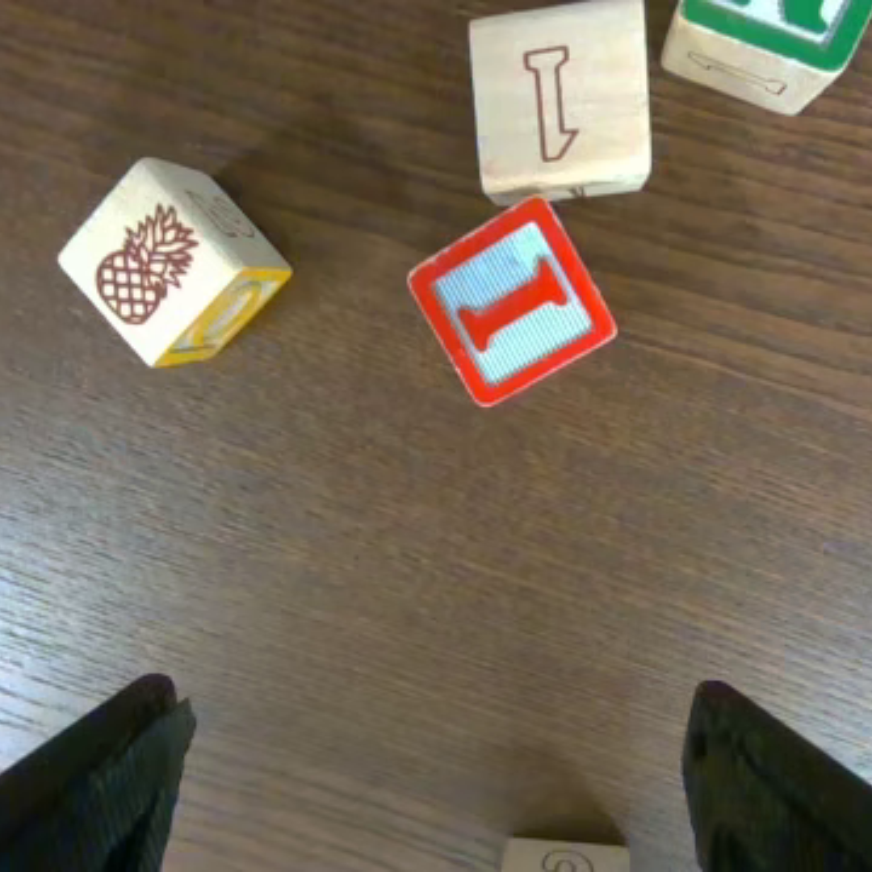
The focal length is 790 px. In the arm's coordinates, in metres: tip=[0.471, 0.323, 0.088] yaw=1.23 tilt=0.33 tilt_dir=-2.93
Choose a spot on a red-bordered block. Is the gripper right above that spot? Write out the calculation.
Red-bordered block: at (509, 299)
Going straight down, the gripper lands at: (501, 525)
Gap right in the image ≈ 0.003 m
Gap up in the image ≈ 0.051 m
Image right, in the arm's axes = (cos(yaw), sin(yaw)) = (cos(1.23), sin(1.23)) = (0.334, 0.942)
Image up, in the arm's axes = (-sin(yaw), cos(yaw)) = (-0.942, 0.334)
Move = gap right · image right + gap up · image up = 0.003 · (0.334, 0.942) + 0.051 · (-0.942, 0.334) = (-0.047, 0.020) m
New position = tip + move = (0.471, 0.323) + (-0.047, 0.020) = (0.424, 0.343) m
Distance to move = √((-0.047)² + 0.020²) = 0.051 m
Lined up (within 0.02 m)? 0.051 ≥ 0.02, so no
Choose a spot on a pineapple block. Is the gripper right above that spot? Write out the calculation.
Pineapple block: at (170, 257)
Going straight down, the gripper lands at: (501, 525)
Gap right in the image ≈ -0.065 m
Gap up in the image ≈ 0.060 m
Image right, in the arm's axes = (cos(yaw), sin(yaw)) = (cos(1.23), sin(1.23)) = (0.334, 0.942)
Image up, in the arm's axes = (-sin(yaw), cos(yaw)) = (-0.942, 0.334)
Move = gap right · image right + gap up · image up = -0.065 · (0.334, 0.942) + 0.060 · (-0.942, 0.334) = (-0.078, -0.041) m
New position = tip + move = (0.471, 0.323) + (-0.078, -0.041) = (0.393, 0.282) m
Distance to move = √((-0.078)² + (-0.041)²) = 0.088 m
Lined up (within 0.02 m)? 0.088 ≥ 0.02, so no
